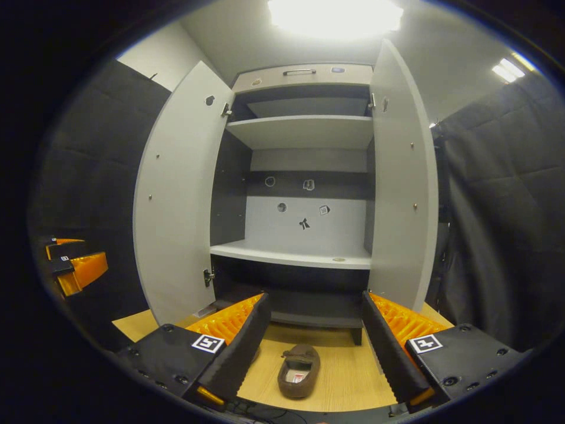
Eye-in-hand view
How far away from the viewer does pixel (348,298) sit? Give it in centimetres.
55.1cm

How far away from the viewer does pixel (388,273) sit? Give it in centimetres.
26.8cm

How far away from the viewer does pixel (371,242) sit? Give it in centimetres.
50.0cm

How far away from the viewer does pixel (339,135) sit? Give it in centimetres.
58.0cm

